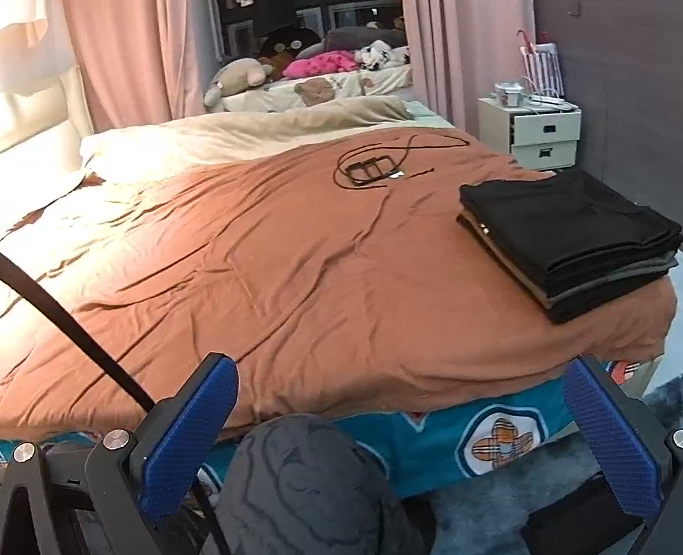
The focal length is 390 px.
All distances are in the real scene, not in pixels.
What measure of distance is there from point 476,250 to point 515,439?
24.6cm

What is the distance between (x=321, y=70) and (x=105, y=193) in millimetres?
948

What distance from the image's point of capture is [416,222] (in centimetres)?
57.5

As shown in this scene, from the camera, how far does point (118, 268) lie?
0.622 metres

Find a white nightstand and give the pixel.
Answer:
(538, 135)

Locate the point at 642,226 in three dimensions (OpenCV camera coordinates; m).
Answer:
(0.335, -0.052, 0.349)

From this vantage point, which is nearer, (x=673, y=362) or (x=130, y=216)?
(x=673, y=362)

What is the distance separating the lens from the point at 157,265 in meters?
0.601

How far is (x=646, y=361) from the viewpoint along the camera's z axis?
1.361 ft

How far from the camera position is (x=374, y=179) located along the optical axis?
0.730m

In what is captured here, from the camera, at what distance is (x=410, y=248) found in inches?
20.38

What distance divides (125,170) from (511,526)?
1.185 m

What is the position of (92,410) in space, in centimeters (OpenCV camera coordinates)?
(-29.5, 15.8, 37.8)

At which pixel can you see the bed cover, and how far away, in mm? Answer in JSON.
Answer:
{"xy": [255, 274], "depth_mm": 526}

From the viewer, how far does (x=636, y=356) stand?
403mm

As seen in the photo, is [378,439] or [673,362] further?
[673,362]

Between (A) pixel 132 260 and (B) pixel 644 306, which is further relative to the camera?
(A) pixel 132 260

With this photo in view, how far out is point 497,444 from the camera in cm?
41.9

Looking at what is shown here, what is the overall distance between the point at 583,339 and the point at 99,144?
134.7cm
